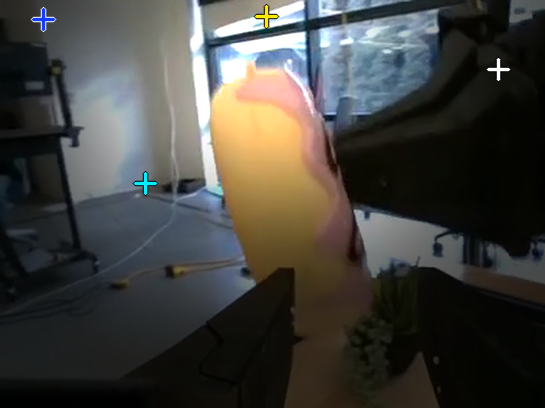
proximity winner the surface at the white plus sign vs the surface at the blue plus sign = surface at the white plus sign
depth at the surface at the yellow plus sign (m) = 4.6
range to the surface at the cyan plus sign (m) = 5.2
